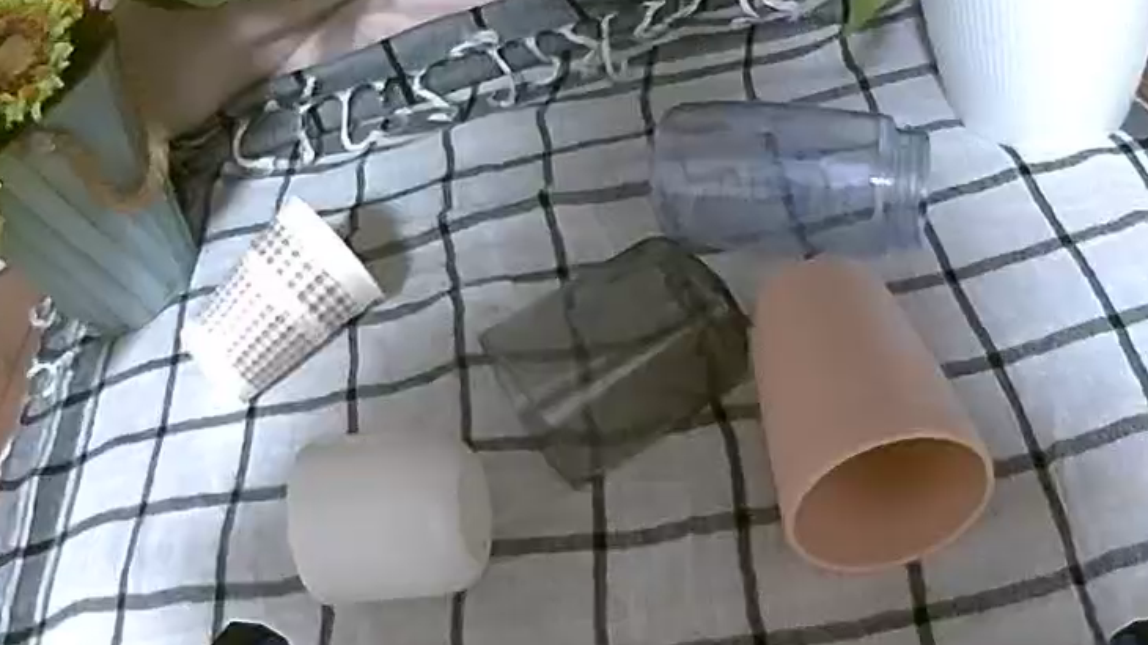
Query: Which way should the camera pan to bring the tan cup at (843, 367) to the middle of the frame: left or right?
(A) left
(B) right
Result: (B) right
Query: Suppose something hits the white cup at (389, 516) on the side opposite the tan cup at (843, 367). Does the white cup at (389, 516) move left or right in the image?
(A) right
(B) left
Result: (A) right
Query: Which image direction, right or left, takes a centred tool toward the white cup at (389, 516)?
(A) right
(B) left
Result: (B) left
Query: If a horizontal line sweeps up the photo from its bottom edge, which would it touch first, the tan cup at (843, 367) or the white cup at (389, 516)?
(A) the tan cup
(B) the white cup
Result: (B) the white cup
